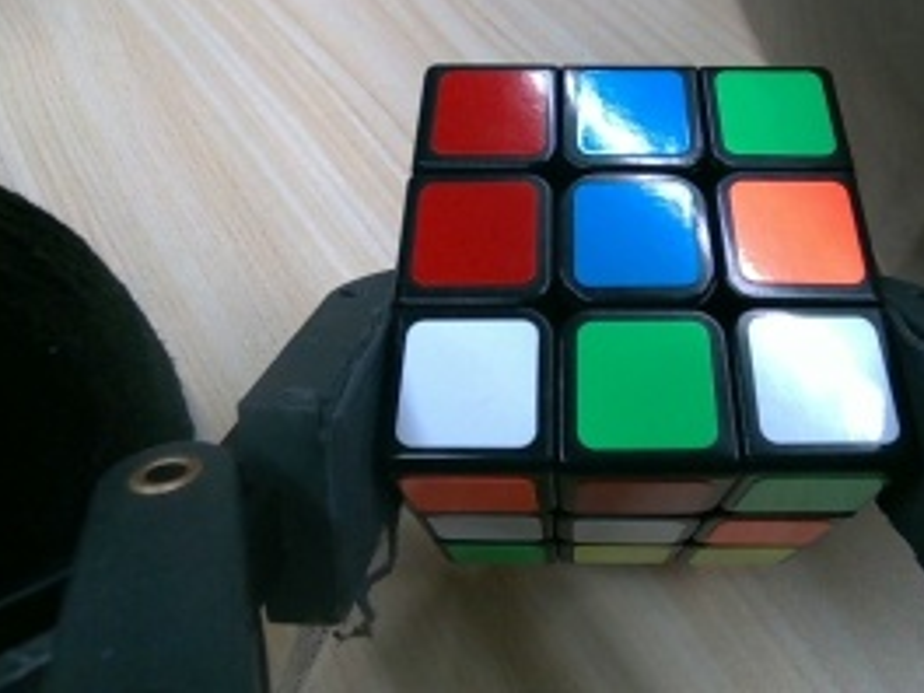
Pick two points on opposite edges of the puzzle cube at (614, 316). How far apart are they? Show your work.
Physical span ≈ 4.8 cm
Edges: (397, 316), (880, 316)
Apparent span = 880 - 397 = 483 px
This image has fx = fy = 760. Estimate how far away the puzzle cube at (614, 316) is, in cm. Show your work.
Depth = focal length * physical span / apparent span = 760 * 4.8 / 483 = 7.6 cm
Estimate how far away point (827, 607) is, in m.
0.14
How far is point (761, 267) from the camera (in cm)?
7.7
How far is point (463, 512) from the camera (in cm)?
8.2
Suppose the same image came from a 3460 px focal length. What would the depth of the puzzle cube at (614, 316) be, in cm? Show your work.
Depth = focal length * physical span / apparent span = 3460 * 4.8 / 483 = 34.4 cm
